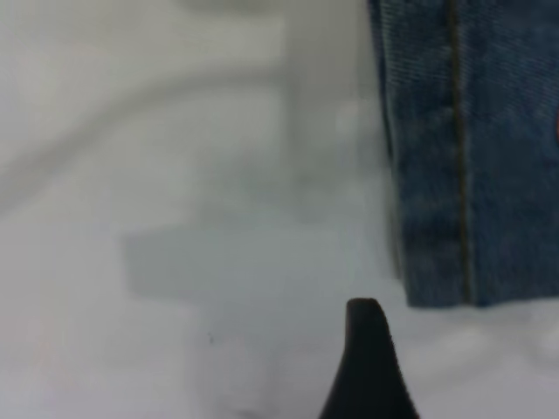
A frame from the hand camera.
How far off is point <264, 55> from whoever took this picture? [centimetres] About 15cm.
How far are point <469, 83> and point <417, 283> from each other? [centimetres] ~6cm
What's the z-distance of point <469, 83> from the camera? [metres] I'd estimate 0.15m.
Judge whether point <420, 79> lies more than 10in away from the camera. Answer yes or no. No.
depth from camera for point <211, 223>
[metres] Its depth is about 0.17m.
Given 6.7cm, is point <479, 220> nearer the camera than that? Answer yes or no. No.
